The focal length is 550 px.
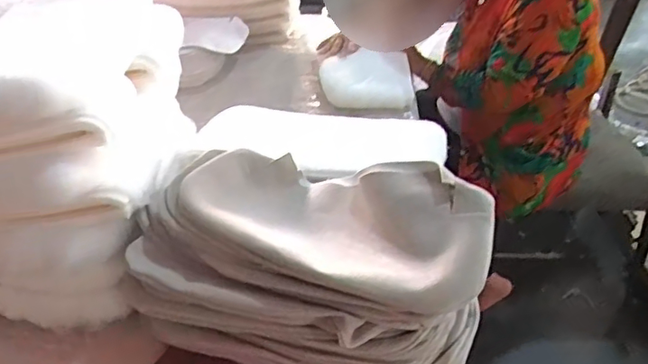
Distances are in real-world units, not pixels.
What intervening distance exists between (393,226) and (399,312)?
14.1 centimetres

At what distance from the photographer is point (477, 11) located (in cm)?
144.1

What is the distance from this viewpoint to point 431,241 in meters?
0.722

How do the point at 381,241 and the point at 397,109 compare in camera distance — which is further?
the point at 397,109

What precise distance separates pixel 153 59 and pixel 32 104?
0.890ft

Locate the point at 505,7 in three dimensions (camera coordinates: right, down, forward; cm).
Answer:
(41.8, -40.1, 134.1)

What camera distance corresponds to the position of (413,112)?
52.26 inches

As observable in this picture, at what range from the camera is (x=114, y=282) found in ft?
2.705

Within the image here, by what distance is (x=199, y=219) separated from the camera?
76.8 centimetres

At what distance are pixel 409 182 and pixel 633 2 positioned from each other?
6.038 feet

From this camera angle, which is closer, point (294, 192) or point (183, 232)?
point (183, 232)

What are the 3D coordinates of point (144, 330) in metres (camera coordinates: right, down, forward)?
(-0.282, 0.233, 0.843)

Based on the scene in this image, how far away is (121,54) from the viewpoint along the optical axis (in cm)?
89.8

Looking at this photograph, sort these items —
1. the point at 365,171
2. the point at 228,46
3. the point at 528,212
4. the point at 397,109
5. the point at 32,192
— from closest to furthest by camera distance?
the point at 32,192
the point at 365,171
the point at 397,109
the point at 228,46
the point at 528,212

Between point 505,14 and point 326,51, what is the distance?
0.428m

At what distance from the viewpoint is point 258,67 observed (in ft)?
4.632

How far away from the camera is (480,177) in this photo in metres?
1.524

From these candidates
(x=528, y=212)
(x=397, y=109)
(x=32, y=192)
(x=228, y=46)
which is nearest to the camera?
(x=32, y=192)

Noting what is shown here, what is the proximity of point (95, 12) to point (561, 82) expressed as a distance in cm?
103.4

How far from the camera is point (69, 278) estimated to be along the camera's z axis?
2.606 ft

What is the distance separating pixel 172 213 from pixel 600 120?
4.958 feet

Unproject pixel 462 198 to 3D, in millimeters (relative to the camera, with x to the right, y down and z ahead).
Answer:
(183, 23, 751)

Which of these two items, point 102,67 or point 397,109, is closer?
point 102,67
